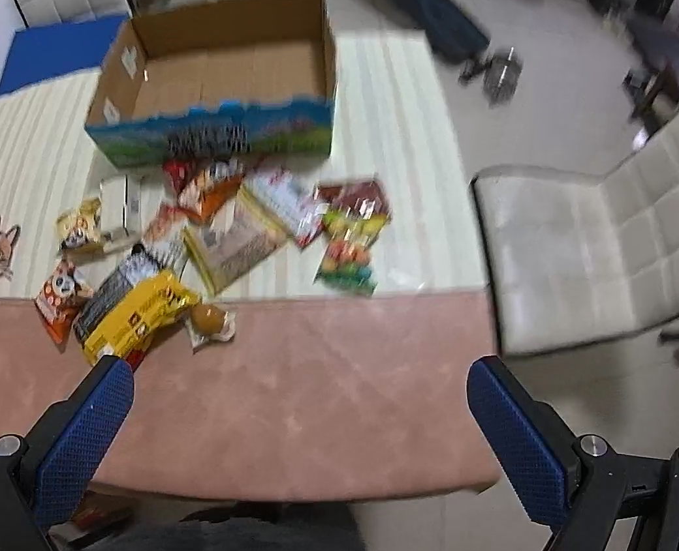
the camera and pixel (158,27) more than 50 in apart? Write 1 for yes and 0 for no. 0
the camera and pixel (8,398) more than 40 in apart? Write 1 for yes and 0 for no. 0
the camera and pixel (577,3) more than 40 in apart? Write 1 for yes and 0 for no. 1
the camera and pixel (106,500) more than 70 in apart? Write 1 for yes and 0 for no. 0
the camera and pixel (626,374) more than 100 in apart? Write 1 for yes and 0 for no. 0
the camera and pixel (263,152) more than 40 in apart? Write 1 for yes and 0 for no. 0
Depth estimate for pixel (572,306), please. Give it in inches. around 31.0 in
